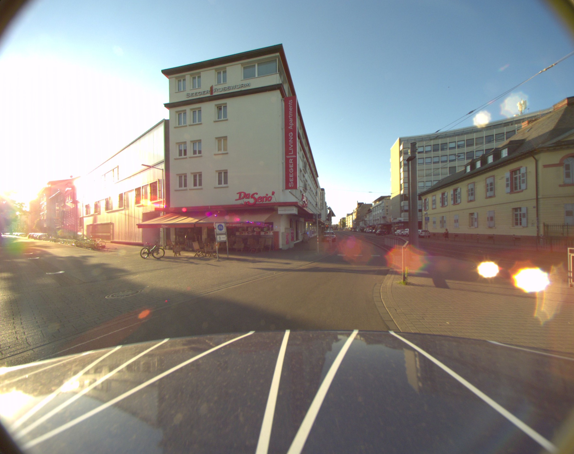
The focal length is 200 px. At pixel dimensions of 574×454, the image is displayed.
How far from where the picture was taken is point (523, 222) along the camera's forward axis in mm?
20577

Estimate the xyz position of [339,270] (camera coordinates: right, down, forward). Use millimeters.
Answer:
(2118, 1706, 8293)

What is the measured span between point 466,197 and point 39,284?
41.9 metres

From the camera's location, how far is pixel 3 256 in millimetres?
15999

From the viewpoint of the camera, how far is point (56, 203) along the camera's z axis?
56501mm

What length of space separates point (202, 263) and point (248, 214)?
5.51 meters

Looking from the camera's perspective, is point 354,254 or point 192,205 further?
point 192,205

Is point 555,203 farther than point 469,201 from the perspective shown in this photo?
No

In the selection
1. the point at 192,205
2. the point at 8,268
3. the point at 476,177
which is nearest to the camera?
the point at 8,268

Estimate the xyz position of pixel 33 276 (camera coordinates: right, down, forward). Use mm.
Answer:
(-10921, 2038, 8661)

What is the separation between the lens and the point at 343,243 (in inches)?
970

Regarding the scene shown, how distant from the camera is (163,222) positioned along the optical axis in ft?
48.8

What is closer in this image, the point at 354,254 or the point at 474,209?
the point at 354,254

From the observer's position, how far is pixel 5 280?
8.01 meters

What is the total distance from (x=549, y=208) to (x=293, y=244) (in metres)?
23.9

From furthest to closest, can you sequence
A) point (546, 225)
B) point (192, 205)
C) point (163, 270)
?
1. point (546, 225)
2. point (192, 205)
3. point (163, 270)

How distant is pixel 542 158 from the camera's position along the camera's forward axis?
61.7 feet

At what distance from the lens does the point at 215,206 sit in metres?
17.0

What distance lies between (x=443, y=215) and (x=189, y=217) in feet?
133

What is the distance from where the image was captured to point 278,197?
15.8 meters

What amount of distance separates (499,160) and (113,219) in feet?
164

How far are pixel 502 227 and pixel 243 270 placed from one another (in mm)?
30377

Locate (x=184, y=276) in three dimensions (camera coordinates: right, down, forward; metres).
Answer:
(-4.00, 1.84, 7.80)
